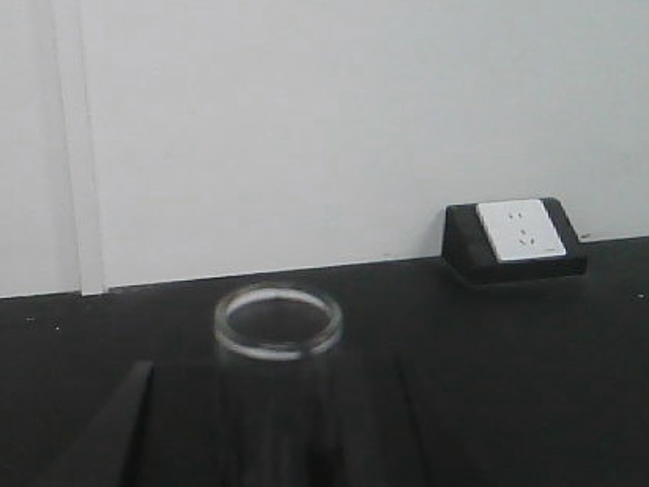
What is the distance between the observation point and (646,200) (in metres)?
1.044

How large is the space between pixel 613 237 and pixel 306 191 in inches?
16.82

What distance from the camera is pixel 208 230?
88.8 cm

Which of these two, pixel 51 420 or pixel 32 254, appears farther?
pixel 32 254

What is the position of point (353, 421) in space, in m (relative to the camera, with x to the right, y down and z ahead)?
(0.004, 0.022, 0.097)

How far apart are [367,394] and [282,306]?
0.64 inches

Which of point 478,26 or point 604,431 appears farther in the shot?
point 478,26

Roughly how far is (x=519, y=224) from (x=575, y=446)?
0.357 metres

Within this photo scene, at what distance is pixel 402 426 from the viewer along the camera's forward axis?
98 millimetres

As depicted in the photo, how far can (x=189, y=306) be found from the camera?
84.1 cm

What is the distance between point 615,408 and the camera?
69.8 centimetres

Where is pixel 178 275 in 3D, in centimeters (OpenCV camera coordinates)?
(-17.0, 3.7, 89.8)

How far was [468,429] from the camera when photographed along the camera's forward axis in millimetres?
656

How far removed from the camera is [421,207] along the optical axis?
0.956m

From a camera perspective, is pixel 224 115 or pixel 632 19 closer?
pixel 224 115

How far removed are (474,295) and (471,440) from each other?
0.268m

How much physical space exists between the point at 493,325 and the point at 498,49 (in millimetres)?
318

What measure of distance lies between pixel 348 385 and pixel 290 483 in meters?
0.015

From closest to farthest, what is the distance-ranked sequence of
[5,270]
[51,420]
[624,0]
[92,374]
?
1. [51,420]
2. [92,374]
3. [5,270]
4. [624,0]

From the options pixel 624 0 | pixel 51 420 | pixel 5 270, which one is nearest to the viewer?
pixel 51 420

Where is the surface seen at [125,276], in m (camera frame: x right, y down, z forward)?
(-0.228, 0.038, 0.879)

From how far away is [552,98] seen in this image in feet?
3.108

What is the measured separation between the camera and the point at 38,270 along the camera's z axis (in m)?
0.848
